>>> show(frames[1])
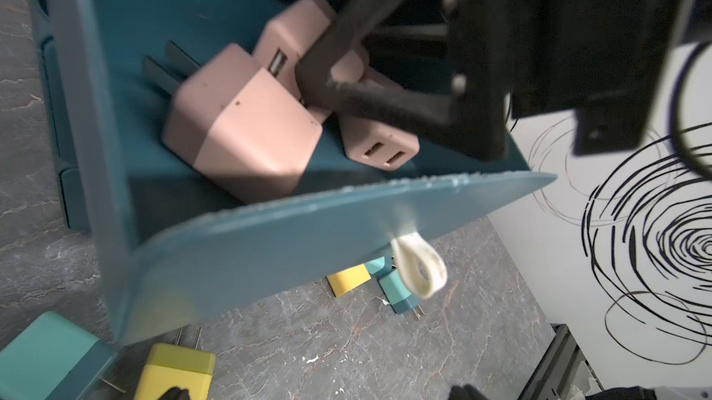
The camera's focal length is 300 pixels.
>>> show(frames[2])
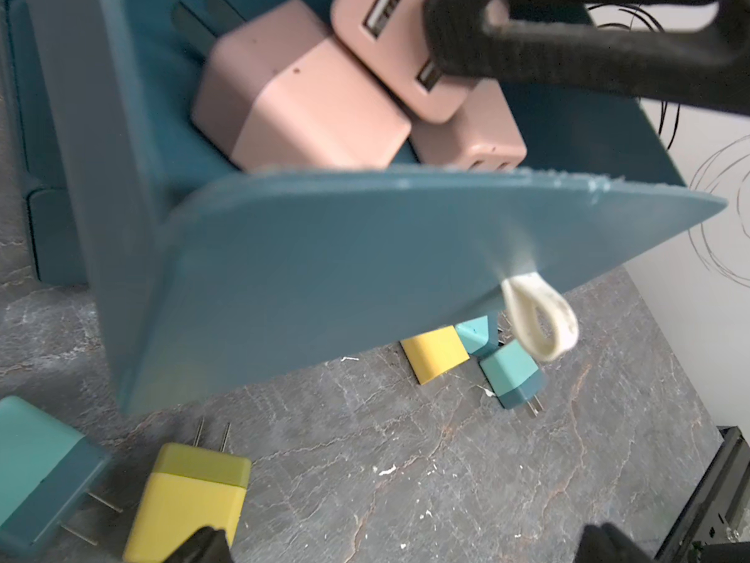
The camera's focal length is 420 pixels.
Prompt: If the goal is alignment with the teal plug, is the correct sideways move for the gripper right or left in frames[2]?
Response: Right

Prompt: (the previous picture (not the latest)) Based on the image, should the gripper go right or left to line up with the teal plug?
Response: Left

